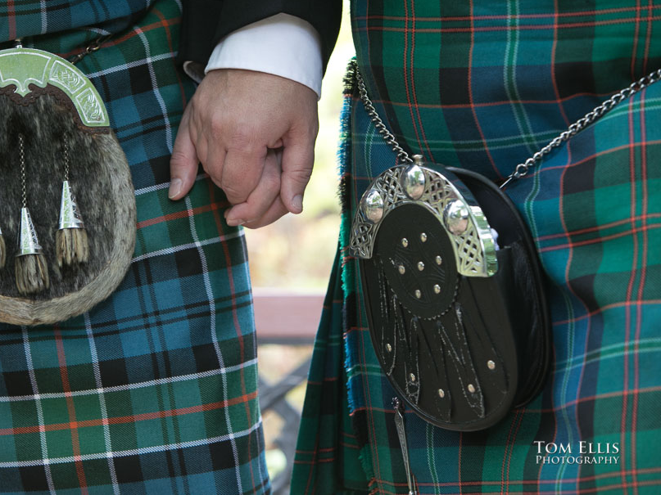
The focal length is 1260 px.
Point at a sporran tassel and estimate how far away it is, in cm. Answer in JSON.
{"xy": [29, 248], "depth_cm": 102.2}
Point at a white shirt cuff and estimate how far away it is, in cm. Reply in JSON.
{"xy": [273, 50], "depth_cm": 104.7}
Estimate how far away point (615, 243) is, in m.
0.885
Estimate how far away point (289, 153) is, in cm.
107.8
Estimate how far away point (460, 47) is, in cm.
95.0
